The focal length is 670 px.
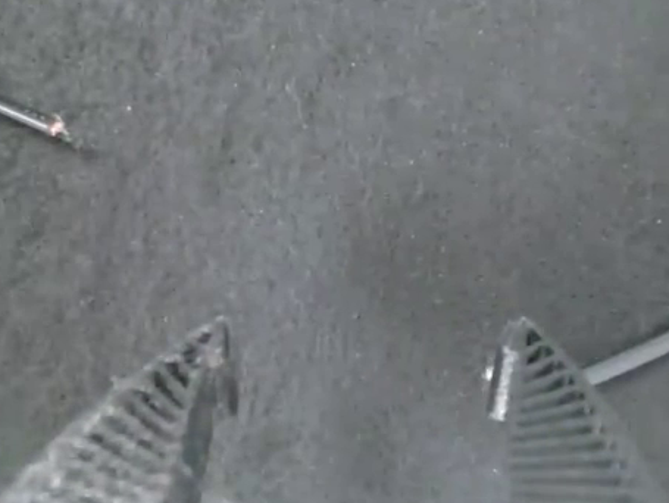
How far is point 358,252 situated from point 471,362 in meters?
0.038

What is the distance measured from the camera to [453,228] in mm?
163

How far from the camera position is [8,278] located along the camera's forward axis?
6.43 inches

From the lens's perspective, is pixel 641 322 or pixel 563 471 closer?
pixel 563 471

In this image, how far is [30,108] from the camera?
6.39 inches

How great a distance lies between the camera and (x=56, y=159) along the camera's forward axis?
6.40 inches

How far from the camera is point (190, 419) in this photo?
0.329ft

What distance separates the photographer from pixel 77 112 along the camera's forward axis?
0.533 ft

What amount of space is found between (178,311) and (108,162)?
0.133 ft

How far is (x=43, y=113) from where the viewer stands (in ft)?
0.533

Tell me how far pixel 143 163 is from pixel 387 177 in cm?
6.0

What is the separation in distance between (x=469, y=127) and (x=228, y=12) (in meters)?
0.065

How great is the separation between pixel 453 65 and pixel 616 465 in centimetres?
10.1

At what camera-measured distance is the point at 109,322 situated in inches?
6.43

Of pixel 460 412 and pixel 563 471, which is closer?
pixel 563 471

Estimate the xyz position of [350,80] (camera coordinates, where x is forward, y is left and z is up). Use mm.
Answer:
(162, -4, 41)

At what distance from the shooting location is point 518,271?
0.163 meters

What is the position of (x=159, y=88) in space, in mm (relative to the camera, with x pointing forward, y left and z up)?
(162, 43, 40)

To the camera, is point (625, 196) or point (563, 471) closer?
point (563, 471)

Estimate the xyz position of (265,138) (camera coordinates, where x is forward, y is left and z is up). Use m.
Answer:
(0.162, 0.017, 0.027)

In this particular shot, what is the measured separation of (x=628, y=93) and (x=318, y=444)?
4.41 inches
